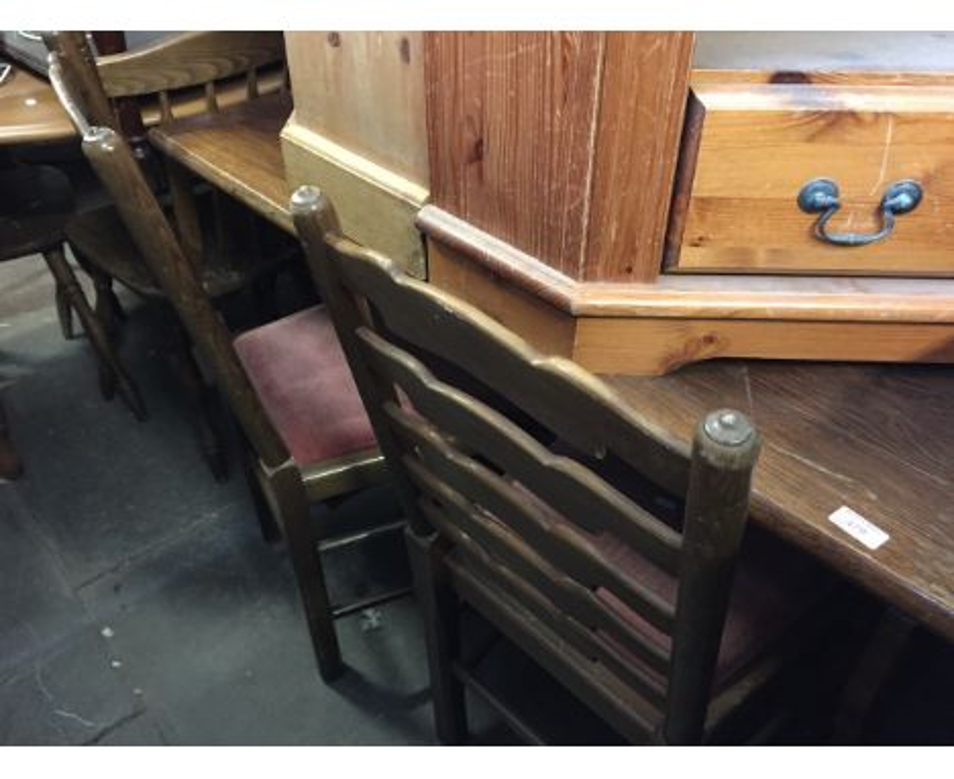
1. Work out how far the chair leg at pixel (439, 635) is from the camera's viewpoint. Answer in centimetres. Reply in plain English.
Looking through the camera, the chair leg at pixel (439, 635) is about 158.8 cm away.
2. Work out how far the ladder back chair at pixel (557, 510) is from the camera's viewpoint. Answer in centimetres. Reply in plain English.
Looking through the camera, the ladder back chair at pixel (557, 510) is about 110.0 cm away.
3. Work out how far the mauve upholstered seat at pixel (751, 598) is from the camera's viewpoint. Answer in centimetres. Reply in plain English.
Looking through the camera, the mauve upholstered seat at pixel (751, 598) is about 140.3 cm away.
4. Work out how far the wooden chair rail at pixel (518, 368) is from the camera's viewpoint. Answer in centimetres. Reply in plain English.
Looking through the camera, the wooden chair rail at pixel (518, 368) is about 103.0 cm away.
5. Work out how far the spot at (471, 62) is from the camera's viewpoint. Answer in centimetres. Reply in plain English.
Looking through the camera, the spot at (471, 62) is about 123.4 cm away.
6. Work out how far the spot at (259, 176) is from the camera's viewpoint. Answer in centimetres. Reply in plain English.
Looking through the camera, the spot at (259, 176) is about 179.0 cm away.
